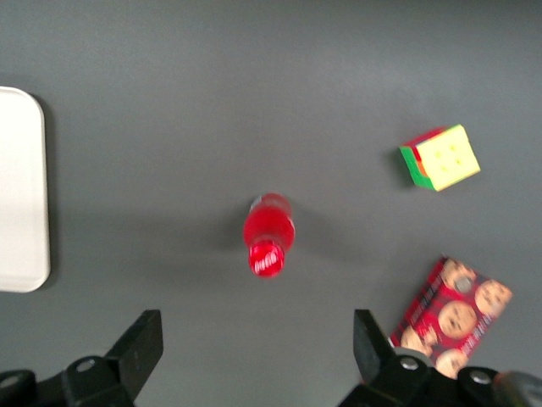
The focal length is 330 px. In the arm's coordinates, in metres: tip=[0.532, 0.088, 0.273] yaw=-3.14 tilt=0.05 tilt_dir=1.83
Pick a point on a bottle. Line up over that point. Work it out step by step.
Bottle: at (268, 231)
Spot straight below the gripper: (261, 245)
Error right in the image ≈ 0.005 m
Error up in the image ≈ 0.004 m
Image right, in the arm's axes = (cos(yaw), sin(yaw)) = (cos(-3.14), sin(-3.14)) = (-1.000, -0.002)
Image up, in the arm's axes = (-sin(yaw), cos(yaw)) = (0.002, -1.000)
Move = error right × image right + error up × image up = 0.005 × (-1.000, -0.002) + 0.004 × (0.002, -1.000) = (-0.005, -0.004) m
Target = tip + move = (0.532, 0.088) + (-0.005, -0.004) = (0.527, 0.084) m
Distance to move = √((-0.005)² + (-0.004)²) = 0.006 m
Already lined up (within 0.02 m)? 0.006 < 0.02, so yes
